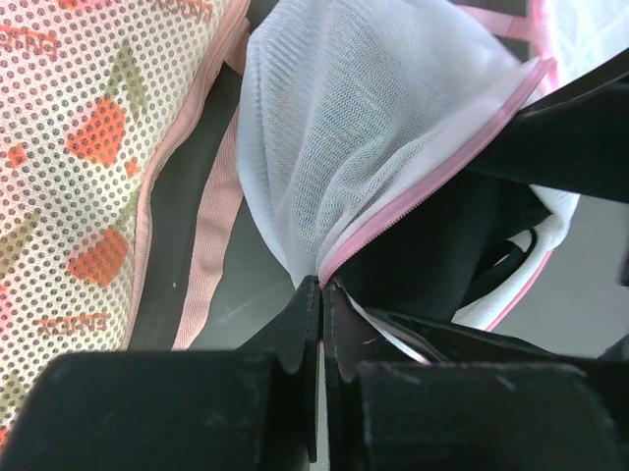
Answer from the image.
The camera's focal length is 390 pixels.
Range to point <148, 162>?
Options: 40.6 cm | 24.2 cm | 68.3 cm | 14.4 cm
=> 14.4 cm
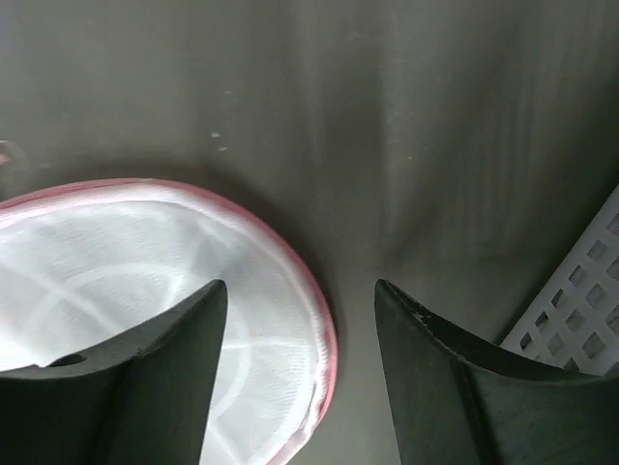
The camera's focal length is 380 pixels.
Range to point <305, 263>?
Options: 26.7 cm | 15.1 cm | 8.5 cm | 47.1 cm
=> 15.1 cm
